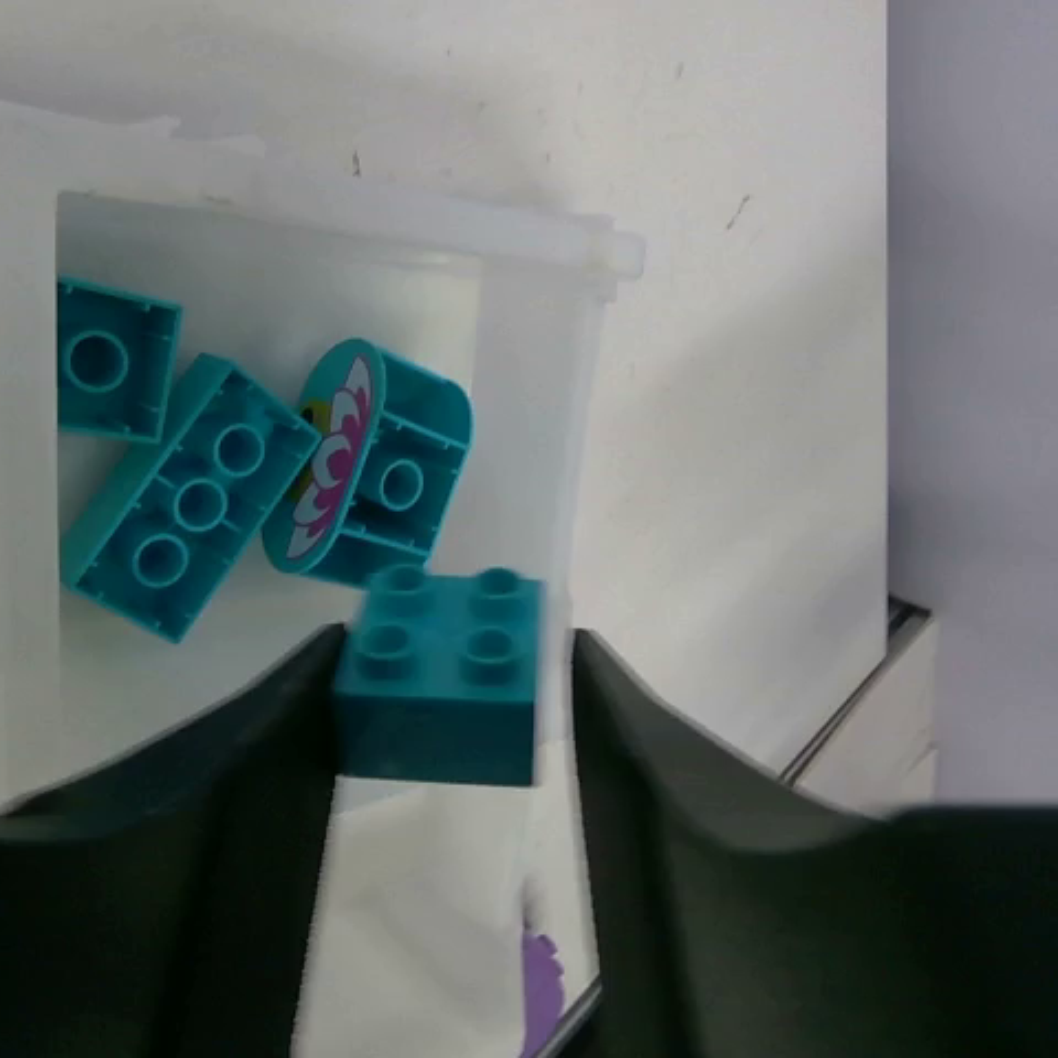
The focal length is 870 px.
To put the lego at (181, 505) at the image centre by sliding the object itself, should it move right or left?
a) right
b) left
a
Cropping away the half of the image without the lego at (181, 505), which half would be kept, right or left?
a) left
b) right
a
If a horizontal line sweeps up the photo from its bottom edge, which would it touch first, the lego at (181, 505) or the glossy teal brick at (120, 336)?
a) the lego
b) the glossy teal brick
a
